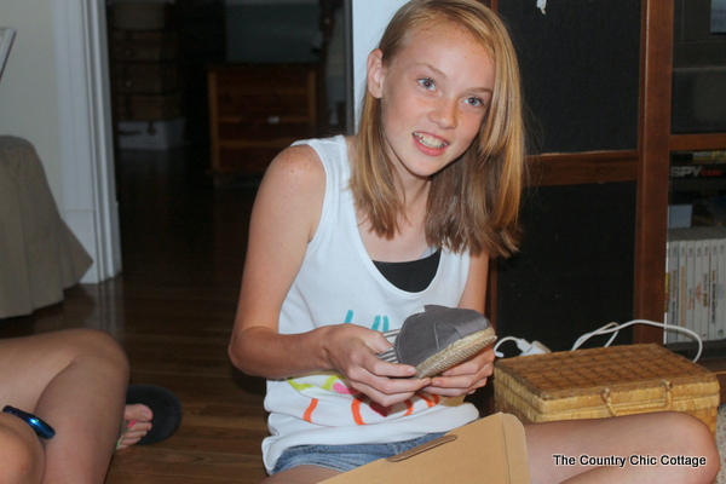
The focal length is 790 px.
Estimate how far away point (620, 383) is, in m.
1.321
